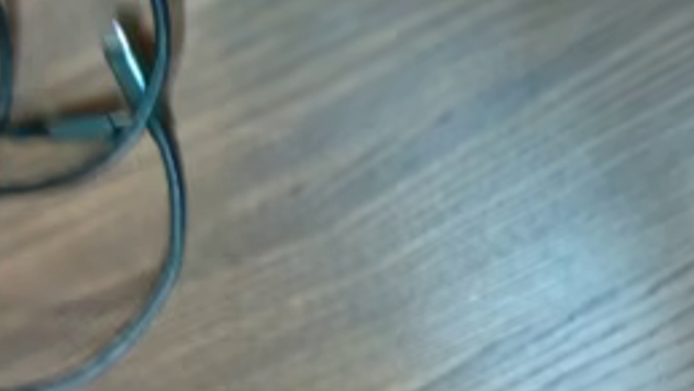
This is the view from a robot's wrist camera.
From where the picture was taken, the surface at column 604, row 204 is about 29.0 centimetres away.
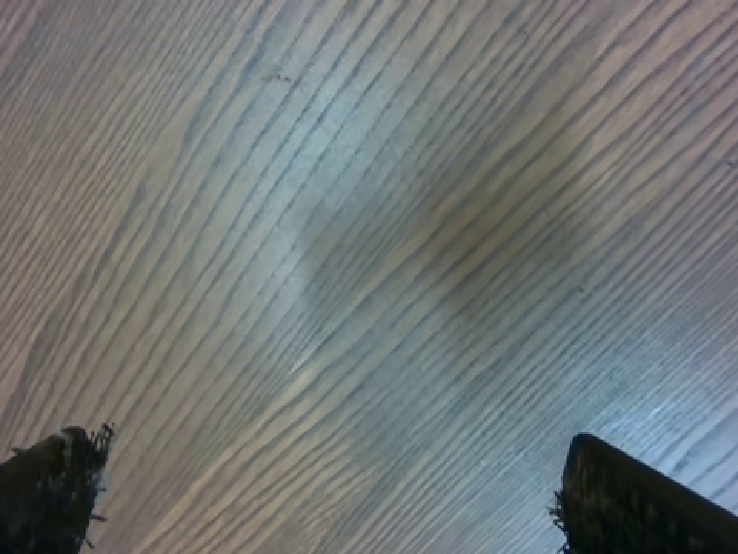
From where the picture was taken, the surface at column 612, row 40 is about 21.8 centimetres away.
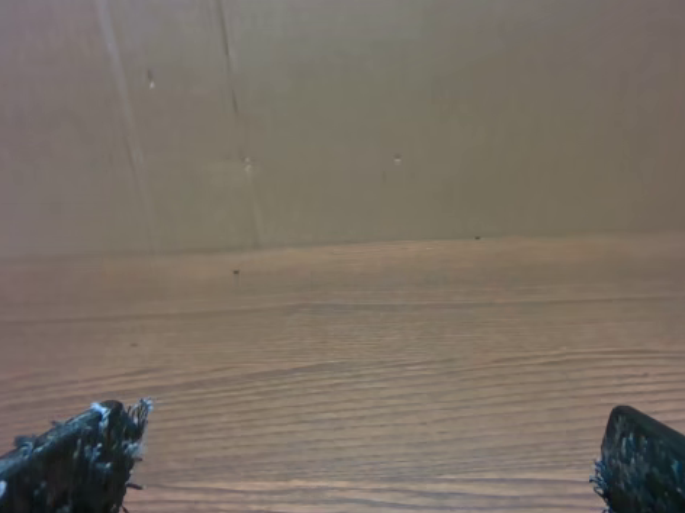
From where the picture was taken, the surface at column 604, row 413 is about 32.5 centimetres away.
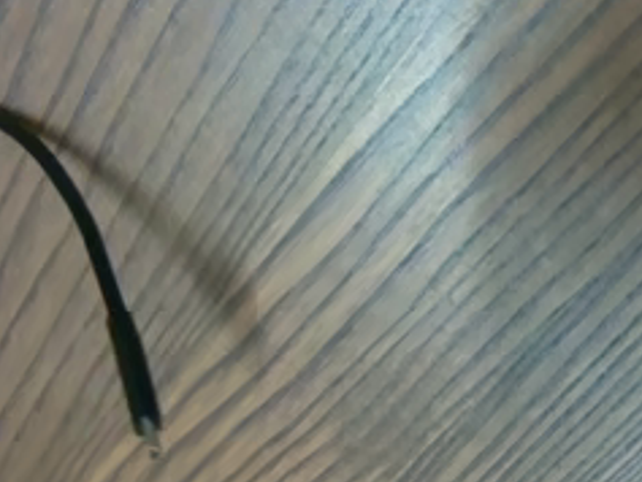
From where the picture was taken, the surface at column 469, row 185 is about 22.5 centimetres away.
